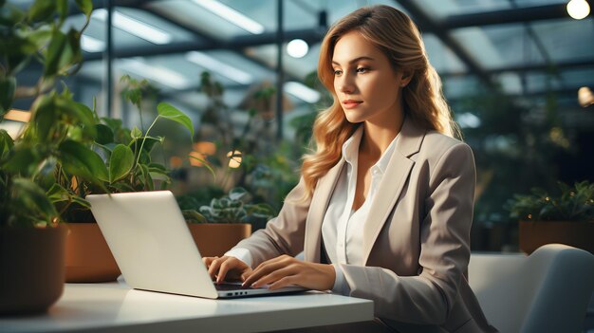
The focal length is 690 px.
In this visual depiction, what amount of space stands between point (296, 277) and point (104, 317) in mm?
466

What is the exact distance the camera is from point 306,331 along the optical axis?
1706mm

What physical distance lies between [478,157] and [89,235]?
3077mm

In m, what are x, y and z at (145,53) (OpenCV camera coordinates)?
(-0.97, -0.72, 4.45)

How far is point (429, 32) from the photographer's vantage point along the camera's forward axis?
4.50m

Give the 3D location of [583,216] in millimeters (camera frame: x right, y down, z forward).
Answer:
(1013, 178, 2461)

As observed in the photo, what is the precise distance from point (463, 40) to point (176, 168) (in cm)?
198

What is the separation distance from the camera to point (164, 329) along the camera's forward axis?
995 millimetres

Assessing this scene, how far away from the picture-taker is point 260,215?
8.62 ft

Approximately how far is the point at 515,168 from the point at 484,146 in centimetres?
23

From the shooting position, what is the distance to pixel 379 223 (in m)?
1.83

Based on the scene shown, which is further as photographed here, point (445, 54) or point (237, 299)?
point (445, 54)

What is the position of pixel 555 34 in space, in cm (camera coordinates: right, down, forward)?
(155, -79, 418)

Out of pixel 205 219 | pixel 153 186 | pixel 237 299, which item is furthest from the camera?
pixel 205 219

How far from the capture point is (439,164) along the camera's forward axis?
1.82 metres

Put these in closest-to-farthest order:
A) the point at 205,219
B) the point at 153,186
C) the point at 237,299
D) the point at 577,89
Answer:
the point at 237,299 < the point at 153,186 < the point at 205,219 < the point at 577,89

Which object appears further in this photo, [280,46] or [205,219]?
[280,46]

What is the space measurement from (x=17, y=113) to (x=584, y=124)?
303 cm

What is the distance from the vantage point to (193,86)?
4461mm

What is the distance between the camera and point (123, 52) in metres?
4.33

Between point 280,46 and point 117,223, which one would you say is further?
point 280,46

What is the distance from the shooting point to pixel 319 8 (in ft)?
15.4

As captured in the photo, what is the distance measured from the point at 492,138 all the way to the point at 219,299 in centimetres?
331
